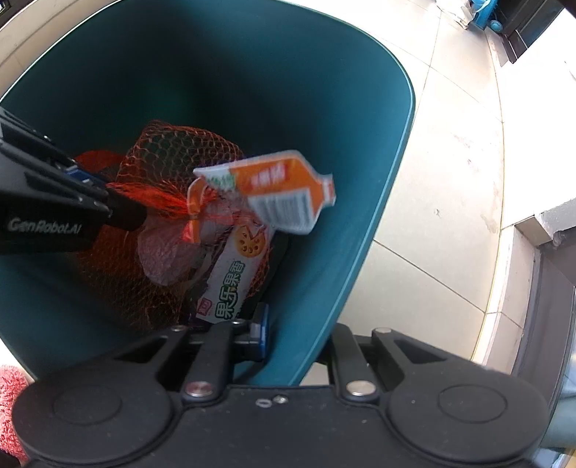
**Question:** How far away from the viewer does pixel column 465, row 155 sit (millimeters)? Roughly is fine. Answer in a sentence.
**Answer:** The camera sees pixel column 465, row 155 at a depth of 490 mm.

**Question:** Guess how far pixel column 472, row 326 is from the lens. Measure in millimeters. Roughly is fine. Answer in a sentence.
**Answer:** The scene depth at pixel column 472, row 326 is 384 mm.

**Question:** Relative to the camera, is pixel column 419, row 43 nearer than pixel column 466, row 274?
**Answer:** no

**Question:** Find the distance between pixel column 472, row 353 and the camera. Measure in millimeters. Roughly is fine. Answer in a sentence.
**Answer:** Pixel column 472, row 353 is at a depth of 369 mm.

**Question:** How far from the camera would you say pixel column 436, row 213 is (millimeters)? Roughly is fine. Answer in a sentence.
**Answer:** The distance between the lens and pixel column 436, row 213 is 431 mm.

